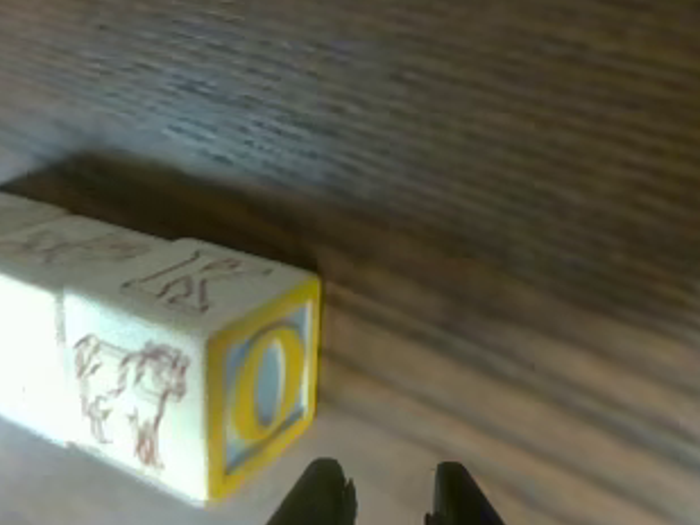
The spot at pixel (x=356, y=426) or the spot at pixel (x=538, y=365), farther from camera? spot at pixel (x=356, y=426)
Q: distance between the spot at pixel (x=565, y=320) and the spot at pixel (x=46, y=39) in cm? 11.5
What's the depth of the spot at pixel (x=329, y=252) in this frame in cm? 12.7
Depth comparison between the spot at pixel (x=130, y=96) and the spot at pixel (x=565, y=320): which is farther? spot at pixel (x=130, y=96)
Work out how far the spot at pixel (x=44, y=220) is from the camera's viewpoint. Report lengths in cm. 15.3
